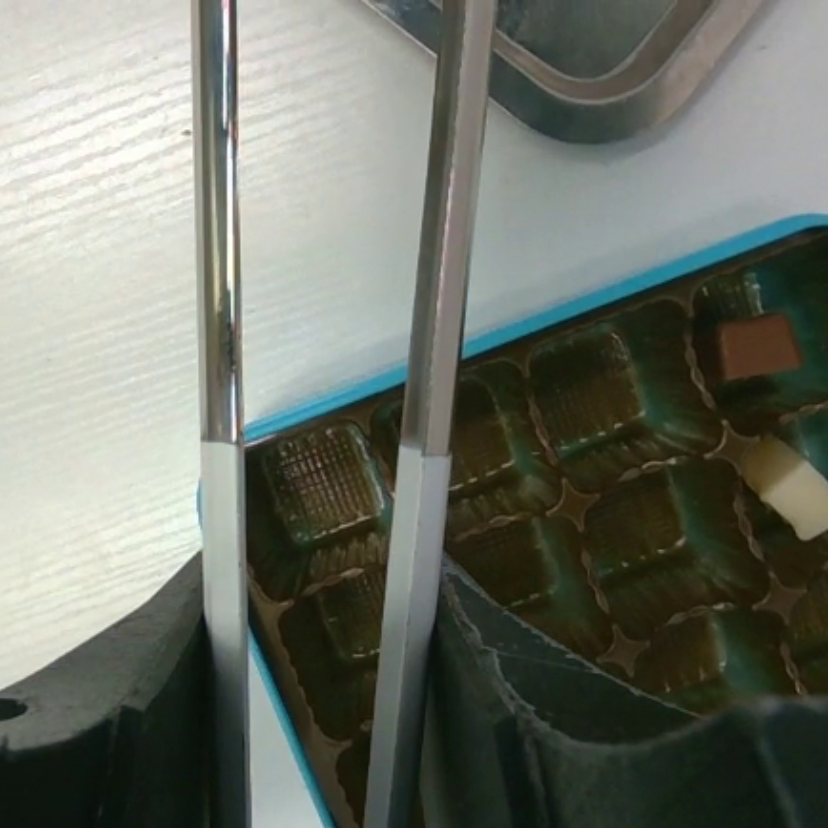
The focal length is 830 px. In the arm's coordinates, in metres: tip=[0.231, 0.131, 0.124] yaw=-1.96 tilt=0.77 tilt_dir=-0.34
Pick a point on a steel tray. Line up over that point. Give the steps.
Steel tray: at (594, 77)
Going straight down, the gripper lands at: (339, 474)
Gap right in the image ≈ 0.076 m
Gap up in the image ≈ 0.119 m
Image right, in the arm's axes = (cos(yaw), sin(yaw)) = (cos(-1.96), sin(-1.96)) = (-0.379, -0.925)
Image up, in the arm's axes = (-sin(yaw), cos(yaw)) = (0.925, -0.379)
Move = gap right * image right + gap up * image up = 0.076 * (-0.379, -0.925) + 0.119 * (0.925, -0.379) = (0.081, -0.115) m
Target = tip + move = (0.231, 0.131) + (0.081, -0.115) = (0.312, 0.016) m
Length of the move = sqrt(0.081^2 + (-0.115)^2) = 0.141 m
Already lined up (within 0.02 m)? 0.141 >= 0.02, so no
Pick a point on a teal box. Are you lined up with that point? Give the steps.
Teal box: at (670, 525)
Going straight down, the gripper lands at: (339, 474)
Gap right in the image ≈ 0.093 m
Gap up in the image ≈ -0.011 m
Image right, in the arm's axes = (cos(yaw), sin(yaw)) = (cos(-1.96), sin(-1.96)) = (-0.379, -0.925)
Image up, in the arm's axes = (-sin(yaw), cos(yaw)) = (0.925, -0.379)
Move = gap right * image right + gap up * image up = 0.093 * (-0.379, -0.925) + (-0.011) * (0.925, -0.379) = (-0.045, -0.082) m
Target = tip + move = (0.231, 0.131) + (-0.045, -0.082) = (0.186, 0.049) m
Length of the move = sqrt((-0.045)^2 + (-0.082)^2) = 0.094 m
Lined up (within 0.02 m)? 0.094 >= 0.02, so no
